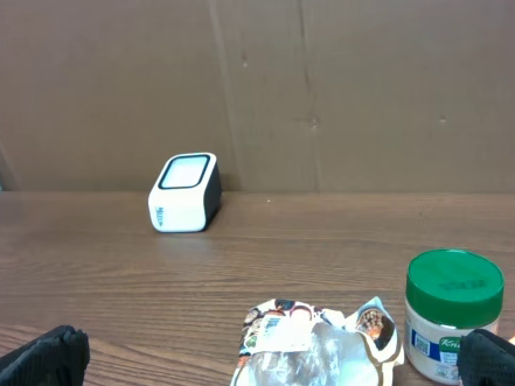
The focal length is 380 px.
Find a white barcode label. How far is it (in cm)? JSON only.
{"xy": [283, 334], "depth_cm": 30.8}
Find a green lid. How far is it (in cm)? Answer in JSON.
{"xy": [454, 279], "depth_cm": 27.0}
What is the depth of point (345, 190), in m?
0.652
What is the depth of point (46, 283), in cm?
49.4
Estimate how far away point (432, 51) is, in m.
0.518
